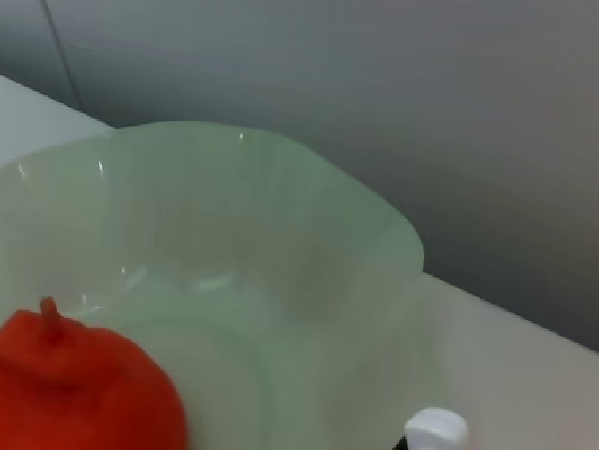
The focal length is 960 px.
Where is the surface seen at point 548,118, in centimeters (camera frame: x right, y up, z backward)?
(9.4, 4.0, -36.5)

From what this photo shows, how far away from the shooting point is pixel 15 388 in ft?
1.027

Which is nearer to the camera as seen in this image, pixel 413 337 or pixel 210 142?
pixel 413 337

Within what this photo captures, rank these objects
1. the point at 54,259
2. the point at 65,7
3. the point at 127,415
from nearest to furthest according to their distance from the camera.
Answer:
the point at 127,415 < the point at 54,259 < the point at 65,7

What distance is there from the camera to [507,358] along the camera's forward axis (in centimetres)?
37.5

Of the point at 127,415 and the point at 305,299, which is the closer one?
the point at 127,415

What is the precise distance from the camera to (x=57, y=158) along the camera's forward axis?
39.7 cm

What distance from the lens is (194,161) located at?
1.307 ft

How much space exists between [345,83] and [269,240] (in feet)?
0.264

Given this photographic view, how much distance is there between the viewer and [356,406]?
13.36 inches

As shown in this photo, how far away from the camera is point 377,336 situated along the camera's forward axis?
34.3cm

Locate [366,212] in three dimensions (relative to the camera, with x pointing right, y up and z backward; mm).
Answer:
(25, 5, -359)

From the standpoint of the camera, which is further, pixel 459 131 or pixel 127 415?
pixel 459 131

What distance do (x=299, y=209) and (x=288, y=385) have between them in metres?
0.068

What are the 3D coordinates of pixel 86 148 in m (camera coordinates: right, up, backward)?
(-0.089, 0.032, -0.400)

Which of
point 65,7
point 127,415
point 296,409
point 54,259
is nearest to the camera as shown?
point 127,415

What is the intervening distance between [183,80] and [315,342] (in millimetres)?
178

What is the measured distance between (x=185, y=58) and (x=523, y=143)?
0.179 meters

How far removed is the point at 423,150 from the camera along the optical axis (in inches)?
16.54

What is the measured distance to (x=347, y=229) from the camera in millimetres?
364

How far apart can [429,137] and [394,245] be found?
0.264 feet

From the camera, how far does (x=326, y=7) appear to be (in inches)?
15.38

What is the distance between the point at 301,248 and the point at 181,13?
142 mm
